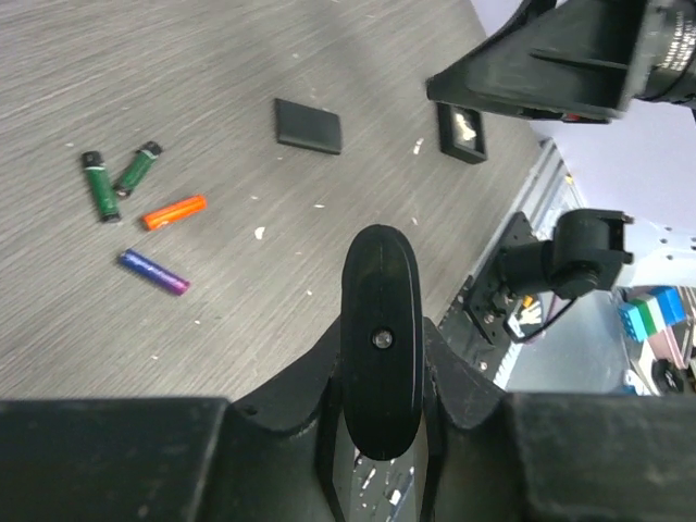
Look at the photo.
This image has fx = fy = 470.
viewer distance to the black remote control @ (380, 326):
90mm
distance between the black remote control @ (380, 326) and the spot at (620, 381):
839mm
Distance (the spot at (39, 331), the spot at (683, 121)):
781mm
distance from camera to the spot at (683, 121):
630mm
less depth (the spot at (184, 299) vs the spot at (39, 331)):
the spot at (39, 331)
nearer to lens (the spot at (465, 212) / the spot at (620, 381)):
the spot at (465, 212)
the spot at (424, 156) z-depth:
521mm
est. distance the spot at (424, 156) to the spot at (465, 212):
88mm
